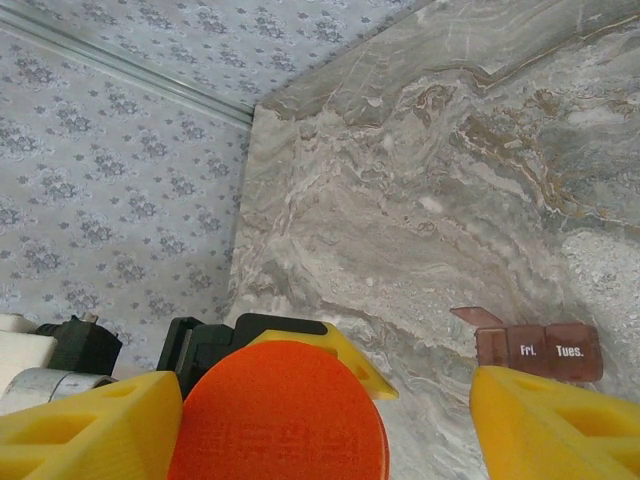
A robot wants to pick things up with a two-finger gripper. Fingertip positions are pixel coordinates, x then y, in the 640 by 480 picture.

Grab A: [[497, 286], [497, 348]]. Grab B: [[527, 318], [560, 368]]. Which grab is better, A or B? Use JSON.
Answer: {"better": "A", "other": "finger_hits_object"}

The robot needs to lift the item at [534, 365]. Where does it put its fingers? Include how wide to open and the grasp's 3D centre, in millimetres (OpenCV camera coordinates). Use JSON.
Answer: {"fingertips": [[534, 382], [537, 311]], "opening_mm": 54, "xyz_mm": [166, 82, 301]}

